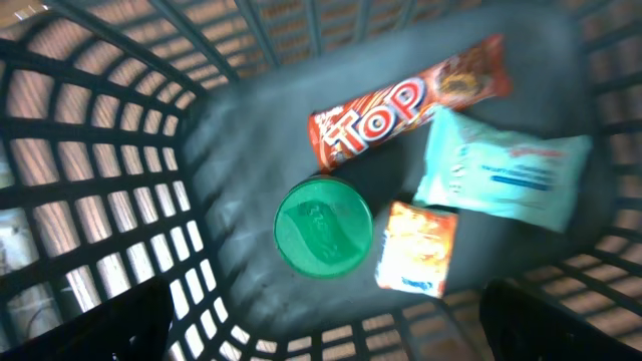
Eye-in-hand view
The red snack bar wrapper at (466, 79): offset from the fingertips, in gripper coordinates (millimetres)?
Right by 120 millimetres, then up by 29 millimetres, then forward by 210 millimetres.

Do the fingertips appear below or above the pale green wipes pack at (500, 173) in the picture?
Below.

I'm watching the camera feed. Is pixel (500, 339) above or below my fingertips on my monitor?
Below.

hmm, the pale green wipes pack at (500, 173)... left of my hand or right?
Right.

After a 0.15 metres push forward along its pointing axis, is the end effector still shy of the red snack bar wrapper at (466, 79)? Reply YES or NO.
YES.

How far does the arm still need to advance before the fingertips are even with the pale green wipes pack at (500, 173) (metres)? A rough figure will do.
Around 0.17 metres.

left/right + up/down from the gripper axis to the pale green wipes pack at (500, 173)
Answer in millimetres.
Right by 145 millimetres, then down by 40 millimetres.

